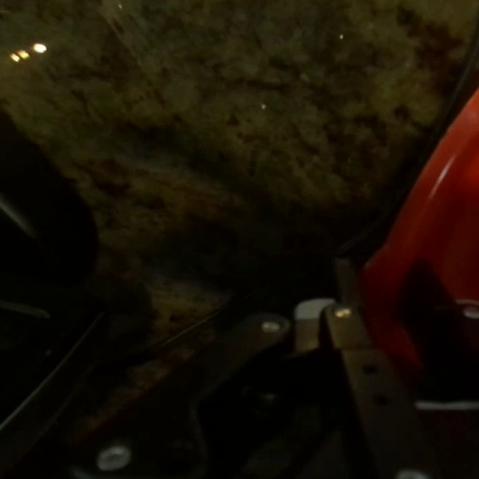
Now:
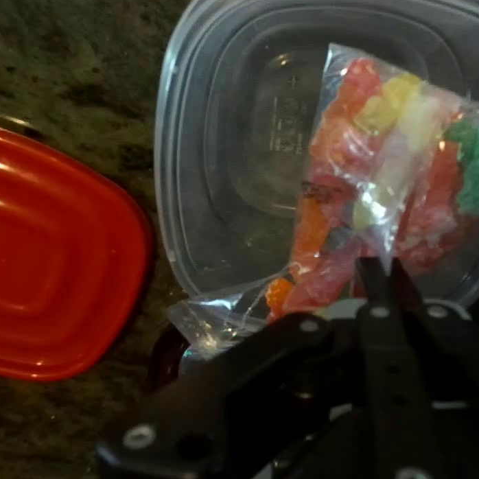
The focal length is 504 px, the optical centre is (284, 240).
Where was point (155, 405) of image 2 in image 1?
on the gripper
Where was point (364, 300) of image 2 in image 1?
on the gripper
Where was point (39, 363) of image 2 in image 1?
out of view
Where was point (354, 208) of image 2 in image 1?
out of view
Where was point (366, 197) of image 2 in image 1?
out of view
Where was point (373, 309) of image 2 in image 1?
on the gripper
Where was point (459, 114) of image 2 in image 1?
out of view
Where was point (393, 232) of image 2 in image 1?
out of view
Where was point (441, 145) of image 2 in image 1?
out of view
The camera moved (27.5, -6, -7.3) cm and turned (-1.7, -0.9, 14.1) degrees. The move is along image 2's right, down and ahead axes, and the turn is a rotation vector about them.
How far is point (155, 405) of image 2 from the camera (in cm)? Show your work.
In image 1: it moves with the camera, so can't triangulate
Depth ≈ 9.3 cm
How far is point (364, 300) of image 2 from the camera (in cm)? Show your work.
In image 1: it moves with the camera, so can't triangulate
Depth ≈ 14.1 cm
